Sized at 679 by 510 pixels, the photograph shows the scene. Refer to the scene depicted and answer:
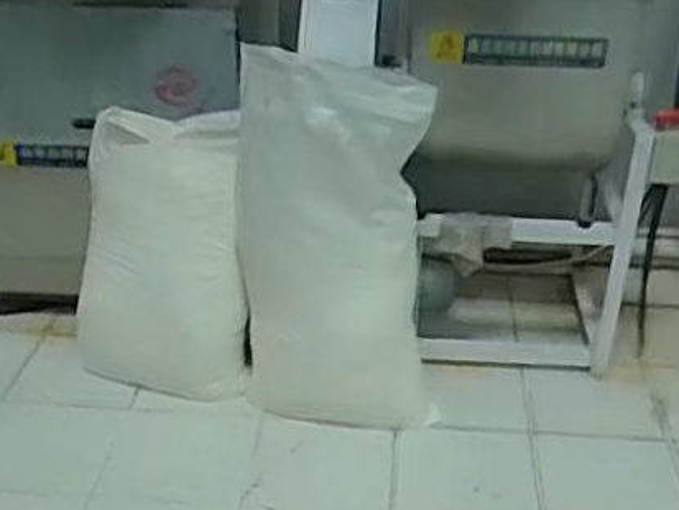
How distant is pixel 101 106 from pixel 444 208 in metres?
0.80

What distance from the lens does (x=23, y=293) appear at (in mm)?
2321

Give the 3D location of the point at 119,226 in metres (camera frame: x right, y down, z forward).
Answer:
(-0.501, -0.061, 2.168)

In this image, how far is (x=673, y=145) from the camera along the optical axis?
1938 millimetres

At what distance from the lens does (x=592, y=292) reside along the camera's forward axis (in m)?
2.44

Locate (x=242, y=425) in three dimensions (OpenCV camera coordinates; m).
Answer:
(-0.208, 0.366, 1.992)

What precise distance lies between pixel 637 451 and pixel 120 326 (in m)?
1.23

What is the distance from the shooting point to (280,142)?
1757mm

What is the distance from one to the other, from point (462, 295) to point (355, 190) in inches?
30.28

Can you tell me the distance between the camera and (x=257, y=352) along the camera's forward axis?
2127 millimetres

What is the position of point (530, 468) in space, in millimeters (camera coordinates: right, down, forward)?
(400, 447, 1935)

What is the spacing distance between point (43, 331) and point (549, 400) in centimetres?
123.9

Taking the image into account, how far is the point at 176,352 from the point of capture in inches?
88.61

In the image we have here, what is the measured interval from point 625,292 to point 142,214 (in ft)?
4.46

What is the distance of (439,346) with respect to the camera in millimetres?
2266

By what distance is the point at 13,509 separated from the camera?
168.6cm

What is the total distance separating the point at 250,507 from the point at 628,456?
2.693 feet

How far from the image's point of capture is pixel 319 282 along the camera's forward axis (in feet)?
6.50
